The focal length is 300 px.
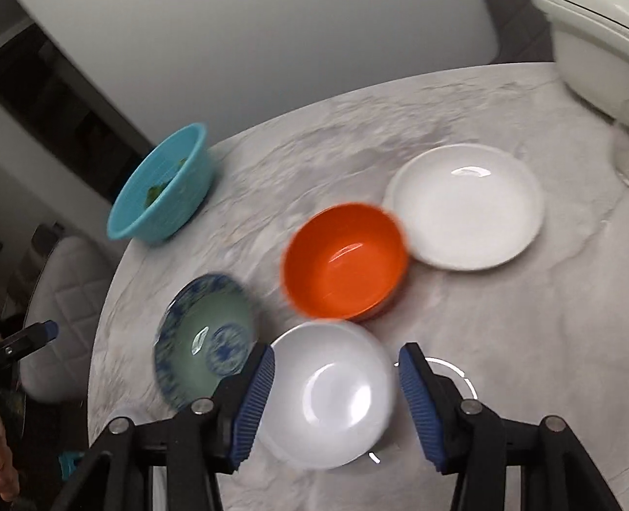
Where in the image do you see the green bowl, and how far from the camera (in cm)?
(205, 337), 31.5 cm

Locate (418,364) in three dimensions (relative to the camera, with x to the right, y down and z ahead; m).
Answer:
(0.036, 0.038, 0.094)

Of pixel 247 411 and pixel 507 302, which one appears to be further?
pixel 507 302

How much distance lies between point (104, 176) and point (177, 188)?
3.58 meters

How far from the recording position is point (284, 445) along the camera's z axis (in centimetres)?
18.6

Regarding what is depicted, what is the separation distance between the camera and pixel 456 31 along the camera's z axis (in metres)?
0.62

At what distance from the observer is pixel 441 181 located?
295 millimetres

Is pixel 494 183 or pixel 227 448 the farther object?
pixel 494 183

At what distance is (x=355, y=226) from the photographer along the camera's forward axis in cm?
27.9

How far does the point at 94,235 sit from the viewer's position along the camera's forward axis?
163.9cm

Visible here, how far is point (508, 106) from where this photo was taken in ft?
1.01

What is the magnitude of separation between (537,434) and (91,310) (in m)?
0.90

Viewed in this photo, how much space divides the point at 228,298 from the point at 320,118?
0.33 metres

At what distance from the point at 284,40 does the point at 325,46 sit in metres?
0.12

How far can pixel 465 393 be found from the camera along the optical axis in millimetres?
188

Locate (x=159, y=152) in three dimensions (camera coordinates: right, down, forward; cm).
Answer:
(-32.7, -21.9, 54.4)

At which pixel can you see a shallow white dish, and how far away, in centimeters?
[466, 205], 26.7 centimeters

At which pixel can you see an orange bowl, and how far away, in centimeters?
[344,262], 28.5 centimeters

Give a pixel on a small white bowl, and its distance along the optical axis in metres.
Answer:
[329,393], 0.233 metres

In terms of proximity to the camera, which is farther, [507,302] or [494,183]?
[494,183]

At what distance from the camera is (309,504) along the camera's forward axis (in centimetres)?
18.9
